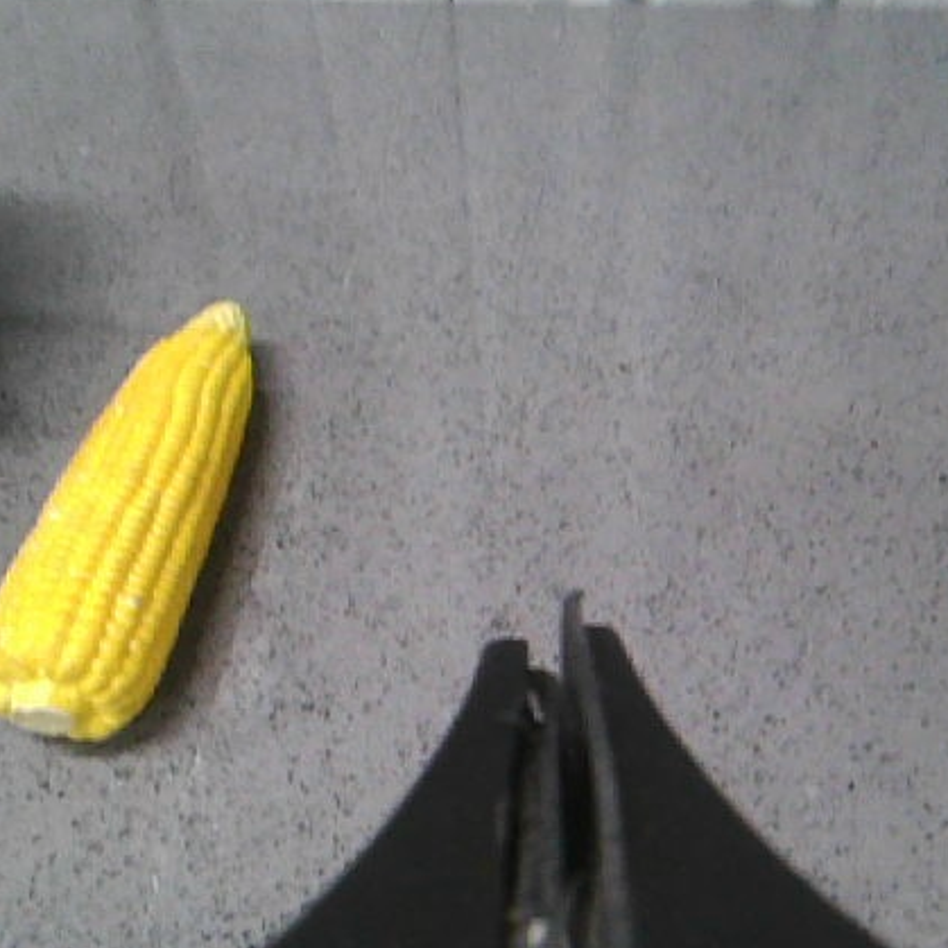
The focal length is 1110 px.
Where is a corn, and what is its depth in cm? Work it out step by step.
Pixel: (75, 643)
Opposite edges: (57, 486), (206, 548)
Apparent size = √((206 - 57)² + (548 - 486)²) = 161 px
Actual size ≈ 4.8 cm
Depth = focal length · actual size / apparent size = 1110 · 4.8 / 161 = 33.1 cm
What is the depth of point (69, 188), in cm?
54.9
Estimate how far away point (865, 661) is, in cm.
34.4
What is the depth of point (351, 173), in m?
0.559
